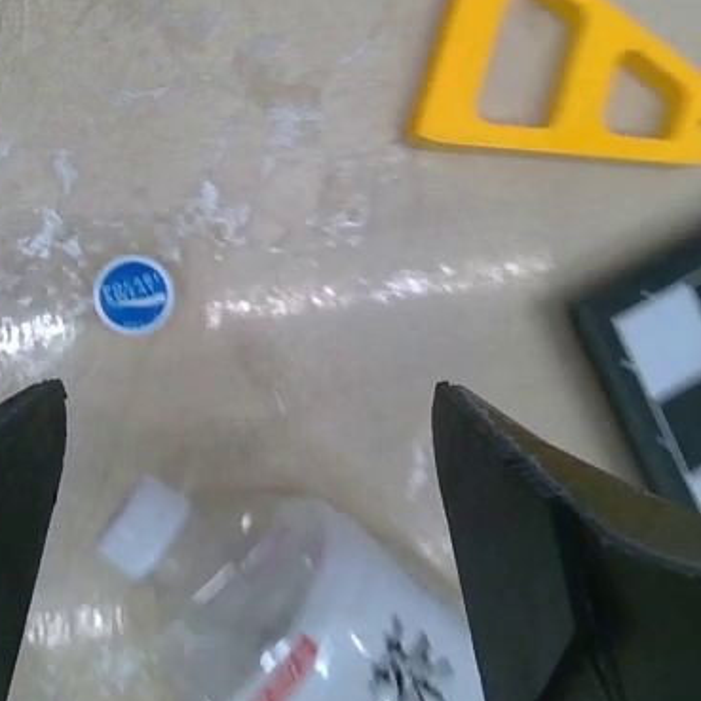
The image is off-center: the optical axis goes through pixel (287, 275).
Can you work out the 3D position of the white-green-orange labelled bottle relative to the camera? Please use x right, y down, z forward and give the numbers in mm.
(10, 102, 210)
